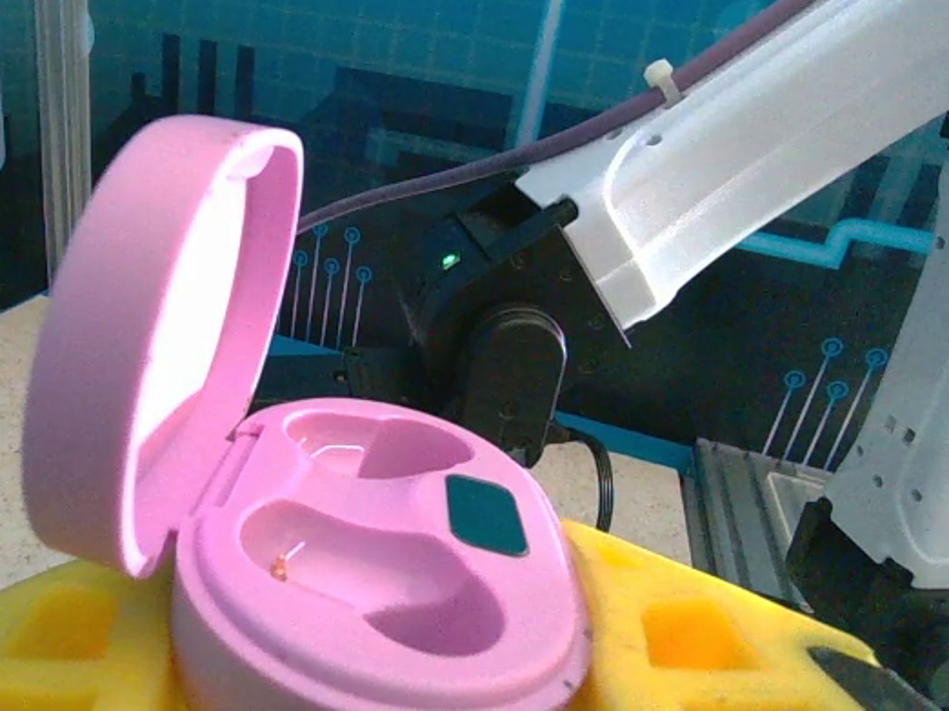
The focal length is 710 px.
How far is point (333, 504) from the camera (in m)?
0.069
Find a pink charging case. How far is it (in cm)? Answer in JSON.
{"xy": [377, 588], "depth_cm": 6.4}
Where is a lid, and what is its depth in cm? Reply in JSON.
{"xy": [166, 288], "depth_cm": 5.0}
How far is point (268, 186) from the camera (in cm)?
8.5
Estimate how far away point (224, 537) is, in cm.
6.1
